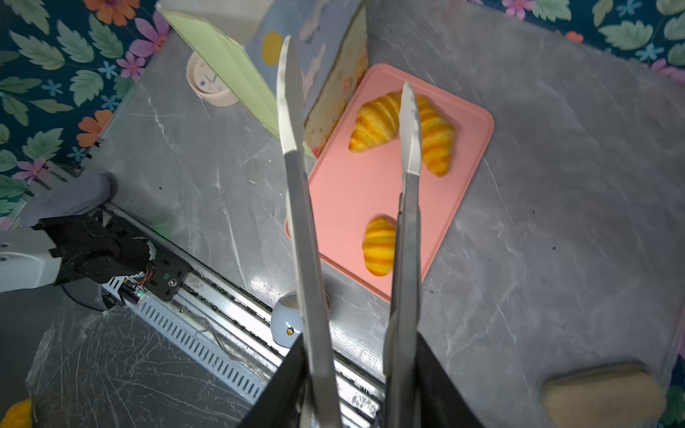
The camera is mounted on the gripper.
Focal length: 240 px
1. Which direction along the image's vertical axis must the gripper shift to point at the ridged croissant at 376,125?
Up.
2. If the jaws kept going straight ahead, would they pass within 40 mm of the pink tray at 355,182? Return a boolean.
False
3. how far do I still have to push forward to be even with the pink tray
Around 370 mm.
4. For the ridged croissant at 376,125, what's the left/right correction for the gripper?
Right by 38 mm.
5. Ignoring left-right and up-down, how far ahead of the fingers along the tool axis is the ridged croissant at 376,125?
Around 384 mm.
